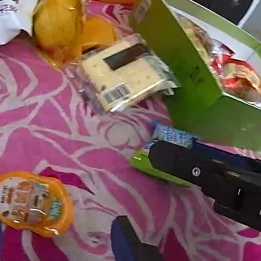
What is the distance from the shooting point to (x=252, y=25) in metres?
0.69

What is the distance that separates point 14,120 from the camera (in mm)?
168

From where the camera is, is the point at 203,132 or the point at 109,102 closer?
the point at 109,102

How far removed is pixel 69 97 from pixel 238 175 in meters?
0.15

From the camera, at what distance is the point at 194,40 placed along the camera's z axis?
267mm

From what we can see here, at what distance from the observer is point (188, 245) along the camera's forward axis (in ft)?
0.59

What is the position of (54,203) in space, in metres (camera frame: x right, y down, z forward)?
(-0.040, 0.039, 0.134)

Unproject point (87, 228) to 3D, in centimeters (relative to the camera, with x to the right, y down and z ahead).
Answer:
(-2.4, 5.8, 14.7)

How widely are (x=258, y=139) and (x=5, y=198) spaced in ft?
0.95

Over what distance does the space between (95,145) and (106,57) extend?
8.7cm

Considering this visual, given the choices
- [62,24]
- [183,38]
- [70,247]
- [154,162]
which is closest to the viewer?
[70,247]

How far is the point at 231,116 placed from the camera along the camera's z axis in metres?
0.24

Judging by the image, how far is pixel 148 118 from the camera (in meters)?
0.25

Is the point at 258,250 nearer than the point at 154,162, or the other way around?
the point at 154,162

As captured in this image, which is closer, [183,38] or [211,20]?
[183,38]

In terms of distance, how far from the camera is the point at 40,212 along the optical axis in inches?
4.98

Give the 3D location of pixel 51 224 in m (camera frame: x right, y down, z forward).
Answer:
(-0.040, 0.050, 0.128)

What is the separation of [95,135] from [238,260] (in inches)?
6.37

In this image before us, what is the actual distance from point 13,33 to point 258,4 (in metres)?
0.72

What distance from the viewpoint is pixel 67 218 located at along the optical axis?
0.445 ft

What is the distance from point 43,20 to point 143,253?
197 millimetres

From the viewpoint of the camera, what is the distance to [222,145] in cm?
29.2

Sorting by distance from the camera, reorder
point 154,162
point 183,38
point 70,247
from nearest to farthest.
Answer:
point 70,247 < point 154,162 < point 183,38
